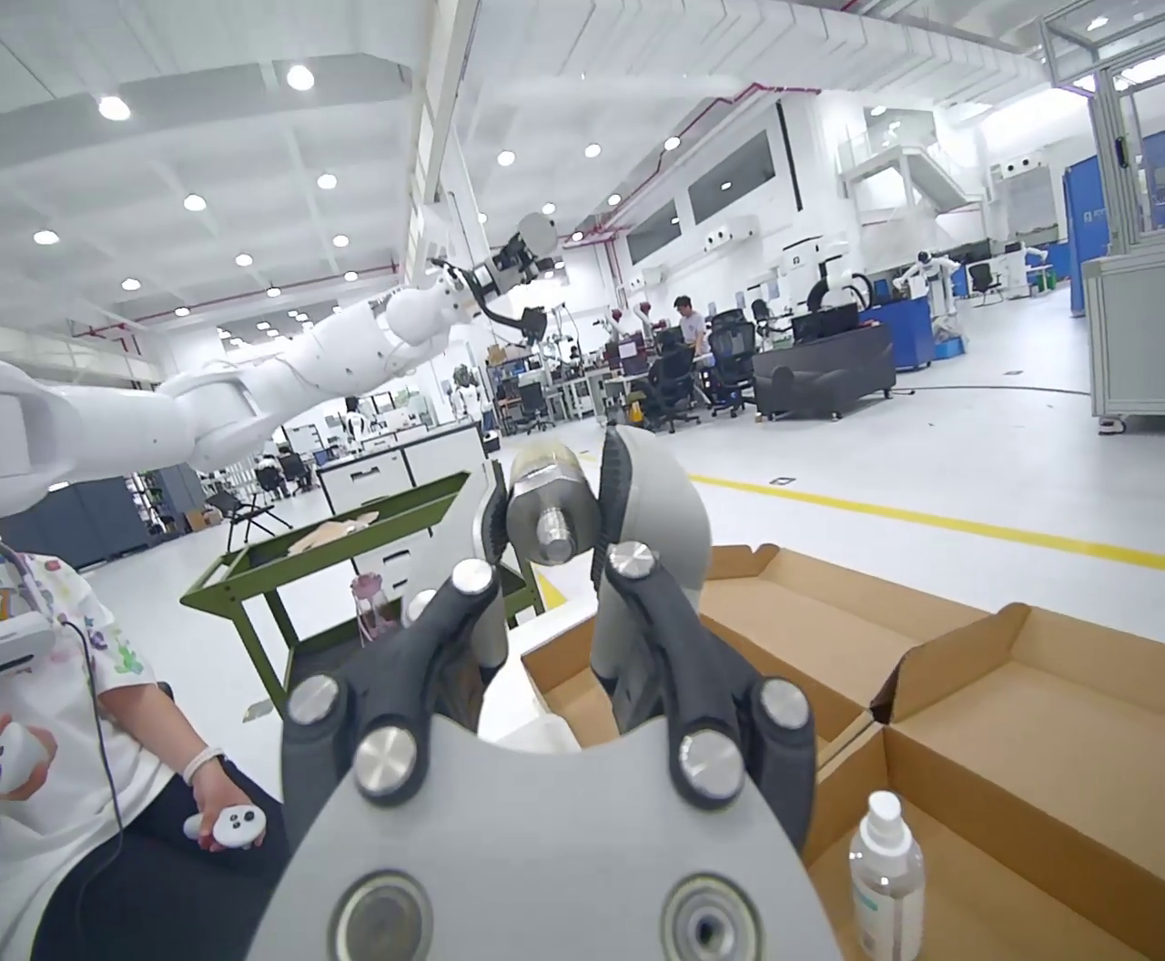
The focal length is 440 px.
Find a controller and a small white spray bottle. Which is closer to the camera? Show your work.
Controller: at (227, 824), depth ≈ 59.6 cm
Small white spray bottle: at (886, 873), depth ≈ 20.8 cm
Compare the depths: 20.8 < 59.6
Closer to the camera: small white spray bottle
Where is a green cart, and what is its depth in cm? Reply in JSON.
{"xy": [319, 553], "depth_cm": 94.9}
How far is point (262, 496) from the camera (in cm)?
526.7
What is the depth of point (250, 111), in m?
3.013
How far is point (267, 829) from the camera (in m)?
0.655
